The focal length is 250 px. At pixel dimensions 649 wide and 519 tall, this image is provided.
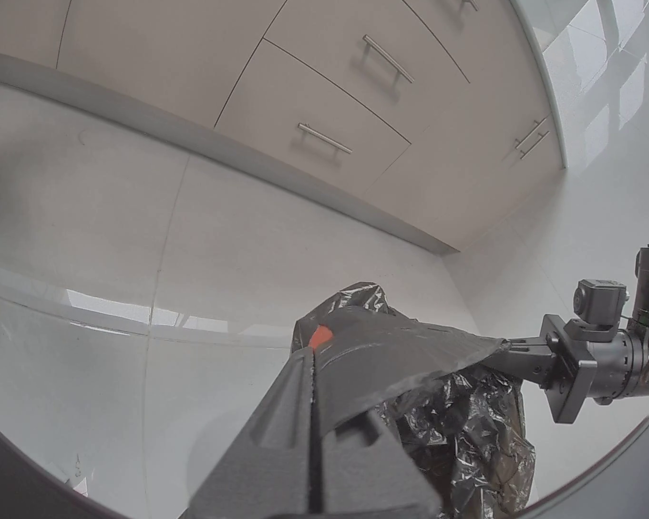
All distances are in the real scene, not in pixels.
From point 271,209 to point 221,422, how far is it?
48.5 centimetres

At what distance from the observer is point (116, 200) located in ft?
1.146

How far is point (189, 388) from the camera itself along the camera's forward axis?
11.52 inches

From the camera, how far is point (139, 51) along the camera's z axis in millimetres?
276

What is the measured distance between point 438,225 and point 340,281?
559 millimetres

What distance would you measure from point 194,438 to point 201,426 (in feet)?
0.064

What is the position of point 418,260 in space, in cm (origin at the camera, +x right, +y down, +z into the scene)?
(41.8, 1.0, 106.6)

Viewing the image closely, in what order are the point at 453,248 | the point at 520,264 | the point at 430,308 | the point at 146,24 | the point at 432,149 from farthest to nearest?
the point at 453,248 → the point at 520,264 → the point at 430,308 → the point at 432,149 → the point at 146,24

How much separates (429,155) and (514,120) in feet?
1.046

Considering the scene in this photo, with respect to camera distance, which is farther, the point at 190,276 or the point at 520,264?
the point at 520,264

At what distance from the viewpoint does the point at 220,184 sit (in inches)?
21.69

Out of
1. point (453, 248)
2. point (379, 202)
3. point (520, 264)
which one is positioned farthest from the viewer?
point (453, 248)

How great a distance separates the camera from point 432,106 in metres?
0.509

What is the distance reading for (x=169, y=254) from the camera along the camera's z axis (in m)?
0.377

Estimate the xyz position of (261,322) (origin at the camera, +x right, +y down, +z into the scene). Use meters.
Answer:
(-0.111, 0.114, 0.428)

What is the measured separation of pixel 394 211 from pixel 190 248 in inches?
25.60

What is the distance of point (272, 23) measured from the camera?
308mm

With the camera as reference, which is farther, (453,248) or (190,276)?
(453,248)

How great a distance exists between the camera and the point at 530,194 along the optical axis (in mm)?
927

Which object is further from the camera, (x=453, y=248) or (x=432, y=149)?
(x=453, y=248)

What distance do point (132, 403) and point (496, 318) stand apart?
1.291 m

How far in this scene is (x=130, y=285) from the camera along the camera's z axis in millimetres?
309

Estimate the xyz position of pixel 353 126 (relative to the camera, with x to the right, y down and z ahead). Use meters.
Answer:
(0.070, -0.310, 0.526)
